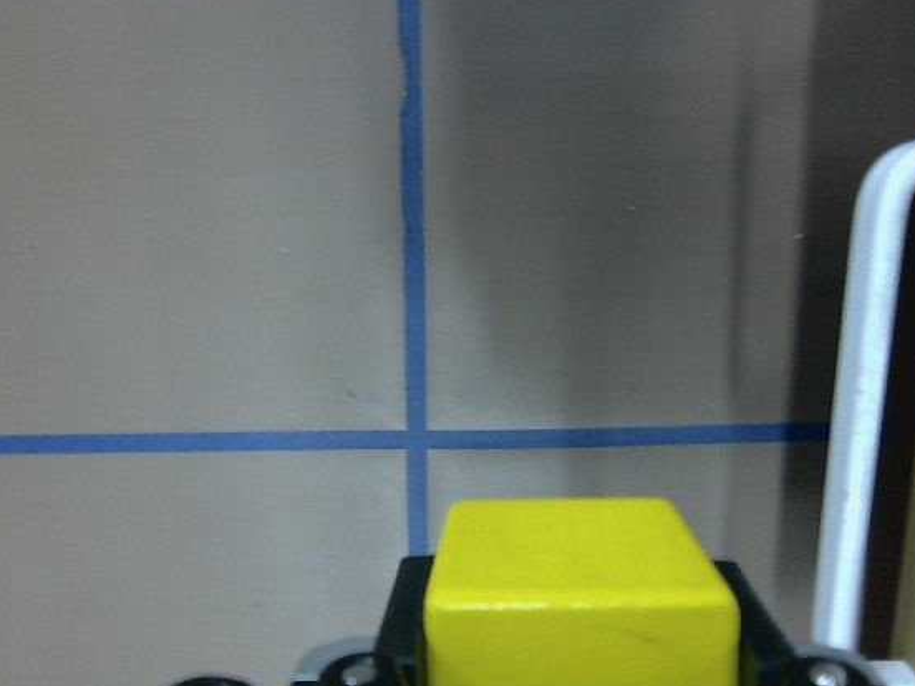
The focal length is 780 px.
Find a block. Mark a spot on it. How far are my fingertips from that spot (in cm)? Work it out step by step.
Where the fingertips would meet: at (558, 539), depth: about 15.9 cm
Block: at (582, 618), depth: about 12.5 cm
Forward = object depth - fingertip depth = 12.5 - 15.9 = -3.4 cm
Right of the fingertips: about 0.1 cm
Down from the fingertips: about 0.4 cm
Distance = sqrt(forward^2 + right^2 + down^2) = sqrt((-3.4)^2 + 0.1^2 + 0.4^2) = 3.4 cm
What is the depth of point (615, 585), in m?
0.13
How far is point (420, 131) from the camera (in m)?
0.35
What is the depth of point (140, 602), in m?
0.41
